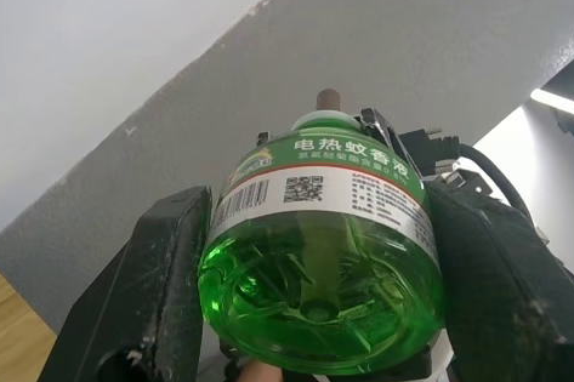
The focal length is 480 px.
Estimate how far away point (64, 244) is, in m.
0.711
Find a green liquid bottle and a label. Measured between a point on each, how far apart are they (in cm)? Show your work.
Green liquid bottle: pixel (322, 284), depth ~ 8.2 cm
Label: pixel (339, 189), depth ~ 7.9 cm
Difference in the image plane ~ 1.6 cm
Depth difference = 8.2 - 7.9 = 0.3 cm
Total distance = sqrt(difference in the image plane**2 + depth difference**2) = sqrt(1.6**2 + 0.3**2) = 1.6 cm
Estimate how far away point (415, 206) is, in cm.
8.4
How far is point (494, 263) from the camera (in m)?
0.068
